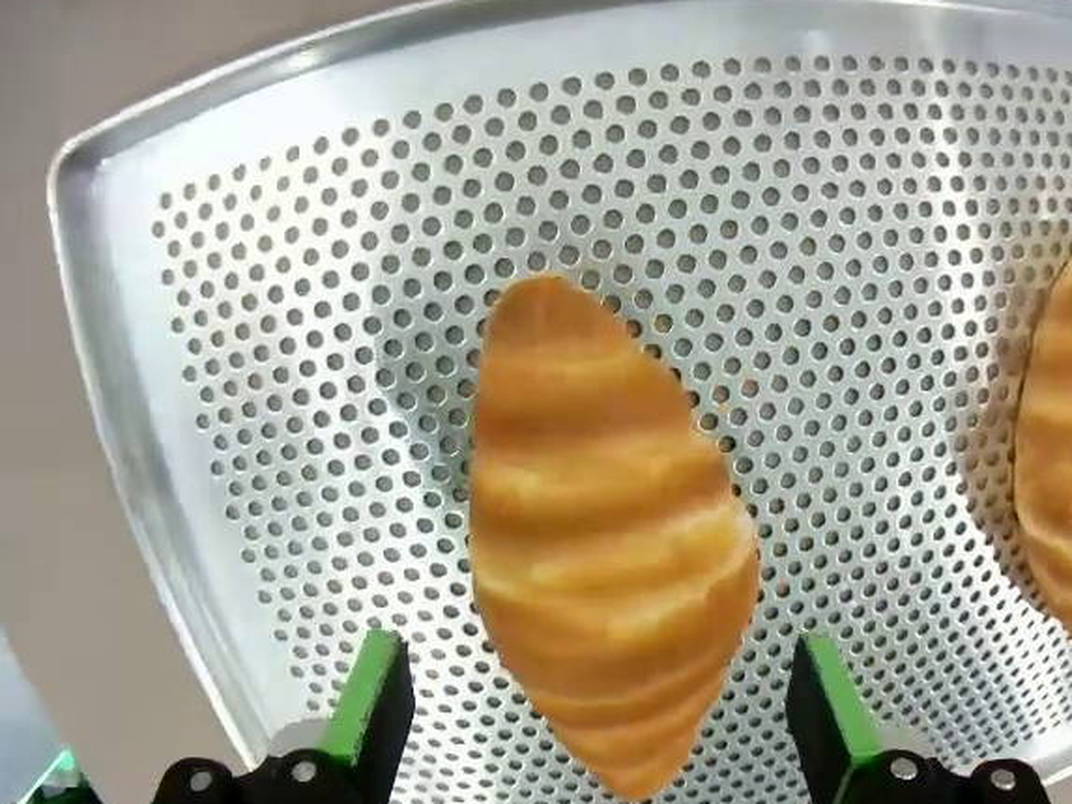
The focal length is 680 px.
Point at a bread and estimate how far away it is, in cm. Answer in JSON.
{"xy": [612, 537], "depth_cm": 13.8}
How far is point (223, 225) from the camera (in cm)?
15.3
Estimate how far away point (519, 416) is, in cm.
14.1
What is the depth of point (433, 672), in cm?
19.6
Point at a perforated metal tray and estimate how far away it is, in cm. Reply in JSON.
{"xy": [829, 199], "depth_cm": 16.2}
